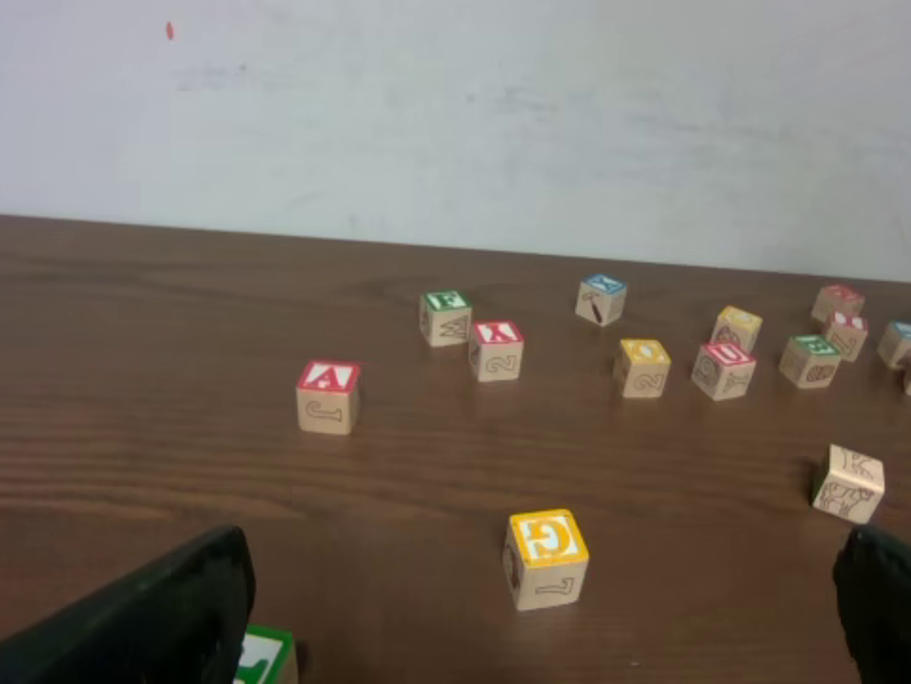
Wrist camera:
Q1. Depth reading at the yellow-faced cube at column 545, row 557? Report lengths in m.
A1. 0.268 m

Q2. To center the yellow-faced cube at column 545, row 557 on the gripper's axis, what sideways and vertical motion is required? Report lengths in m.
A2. Right by 0.003 m / down by 0.130 m

